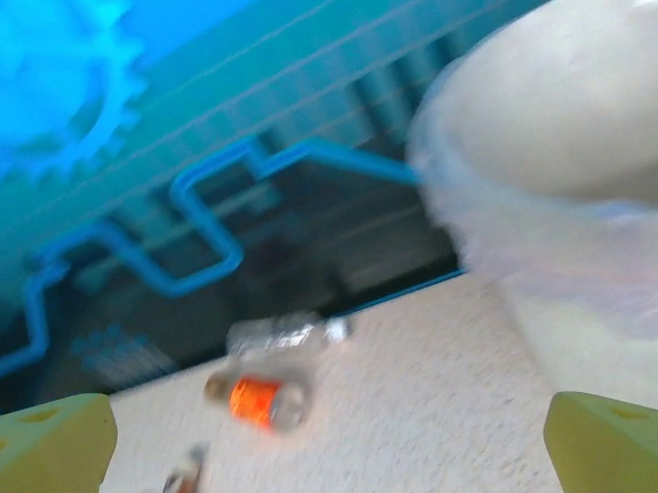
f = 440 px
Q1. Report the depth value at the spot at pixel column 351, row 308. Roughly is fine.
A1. 65 cm.

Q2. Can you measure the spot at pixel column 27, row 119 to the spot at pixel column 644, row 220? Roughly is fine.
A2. 52 cm.

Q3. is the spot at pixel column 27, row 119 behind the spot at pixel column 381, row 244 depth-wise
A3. Nope.

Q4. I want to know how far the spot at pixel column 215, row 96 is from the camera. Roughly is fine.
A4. 43 cm.

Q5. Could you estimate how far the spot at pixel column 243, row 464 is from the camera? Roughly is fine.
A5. 54 cm.

